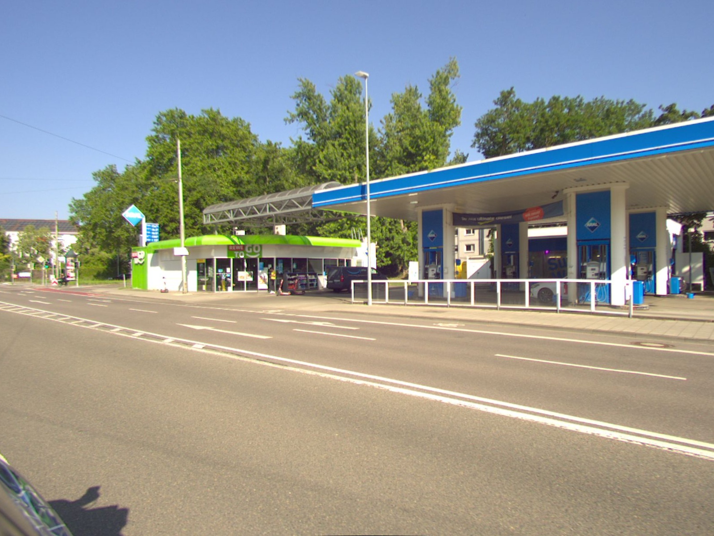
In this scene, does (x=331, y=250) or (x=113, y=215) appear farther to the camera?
(x=113, y=215)

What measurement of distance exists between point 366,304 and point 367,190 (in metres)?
5.06

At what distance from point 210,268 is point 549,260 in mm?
24980

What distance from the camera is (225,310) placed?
64.8 ft

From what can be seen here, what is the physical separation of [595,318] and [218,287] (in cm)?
2513

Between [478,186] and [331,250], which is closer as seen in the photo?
[478,186]

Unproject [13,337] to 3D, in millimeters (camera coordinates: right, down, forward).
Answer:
(-8081, 1596, 10808)

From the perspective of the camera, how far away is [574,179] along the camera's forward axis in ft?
56.3

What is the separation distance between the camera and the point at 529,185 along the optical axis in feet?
58.2

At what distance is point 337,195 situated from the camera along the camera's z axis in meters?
22.0

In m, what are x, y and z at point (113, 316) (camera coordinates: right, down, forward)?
(-8.84, 1.70, 16.50)

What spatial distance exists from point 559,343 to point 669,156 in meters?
8.05

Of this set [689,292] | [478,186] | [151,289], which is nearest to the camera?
[478,186]

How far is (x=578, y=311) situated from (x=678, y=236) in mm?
22725

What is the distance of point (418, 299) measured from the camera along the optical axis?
22.7m

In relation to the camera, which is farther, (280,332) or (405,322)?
(405,322)

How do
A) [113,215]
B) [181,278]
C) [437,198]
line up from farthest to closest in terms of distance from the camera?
[113,215]
[181,278]
[437,198]

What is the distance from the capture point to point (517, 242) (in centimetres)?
2859

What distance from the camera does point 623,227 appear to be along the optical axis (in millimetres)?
16598

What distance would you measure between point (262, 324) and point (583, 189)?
1339 cm

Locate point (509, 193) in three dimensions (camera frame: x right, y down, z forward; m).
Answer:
(6.75, -3.20, 19.46)

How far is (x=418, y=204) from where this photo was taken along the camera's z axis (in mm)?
22677

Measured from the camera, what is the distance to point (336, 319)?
14.9 metres
